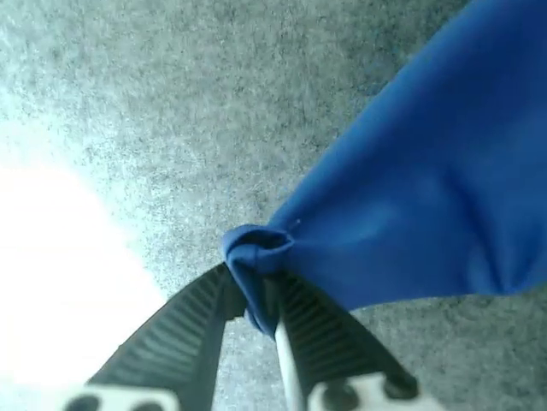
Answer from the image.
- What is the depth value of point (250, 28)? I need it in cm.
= 19.2
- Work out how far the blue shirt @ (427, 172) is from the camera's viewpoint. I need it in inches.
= 6.8
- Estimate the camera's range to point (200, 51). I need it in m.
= 0.198
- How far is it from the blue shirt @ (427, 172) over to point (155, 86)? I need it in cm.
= 14.3
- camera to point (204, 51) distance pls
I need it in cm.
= 19.7
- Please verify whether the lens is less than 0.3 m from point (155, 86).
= Yes
